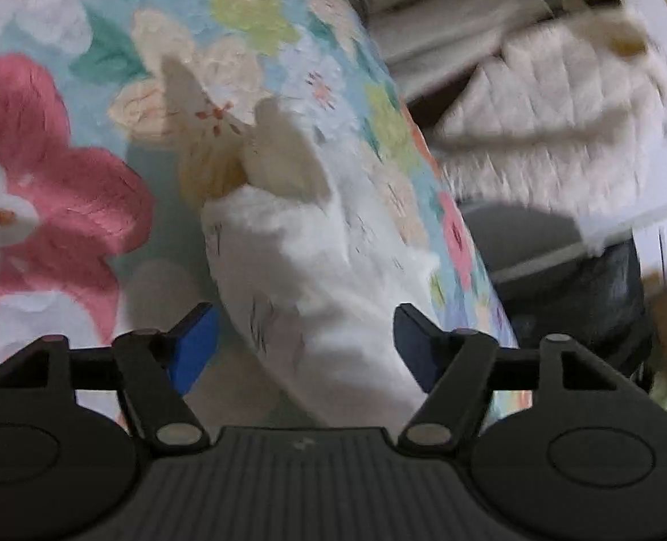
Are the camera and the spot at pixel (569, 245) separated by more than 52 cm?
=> yes
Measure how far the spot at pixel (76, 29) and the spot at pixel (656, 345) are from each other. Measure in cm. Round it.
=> The distance from the spot at pixel (76, 29) to the spot at pixel (656, 345) is 168 cm.
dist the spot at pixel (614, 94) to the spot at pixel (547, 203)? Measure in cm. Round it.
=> The straight-line distance between the spot at pixel (614, 94) and the spot at pixel (547, 203) is 31 cm.
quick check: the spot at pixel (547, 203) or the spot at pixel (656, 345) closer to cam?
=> Of the spot at pixel (547, 203) and the spot at pixel (656, 345), the camera is closer to the spot at pixel (547, 203).
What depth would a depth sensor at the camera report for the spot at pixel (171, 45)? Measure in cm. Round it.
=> The camera depth at the spot at pixel (171, 45) is 20 cm.
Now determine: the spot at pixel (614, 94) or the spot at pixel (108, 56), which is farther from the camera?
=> Between the spot at pixel (108, 56) and the spot at pixel (614, 94), the one that lies farther from the camera is the spot at pixel (614, 94).
